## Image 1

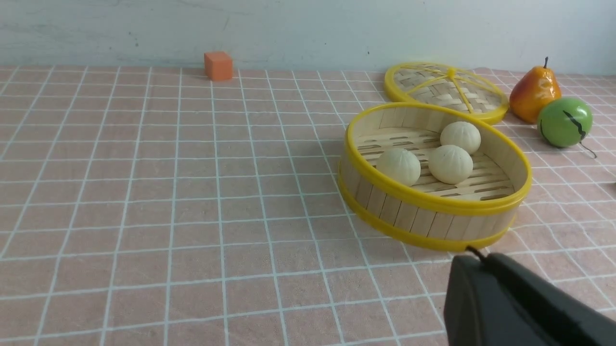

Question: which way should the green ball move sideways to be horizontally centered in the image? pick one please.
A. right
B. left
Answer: B

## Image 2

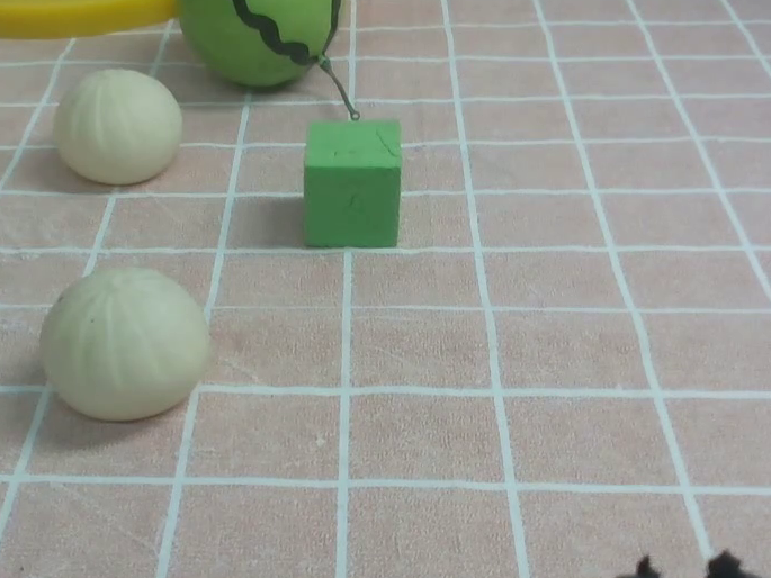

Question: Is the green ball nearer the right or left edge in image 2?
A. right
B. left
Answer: B

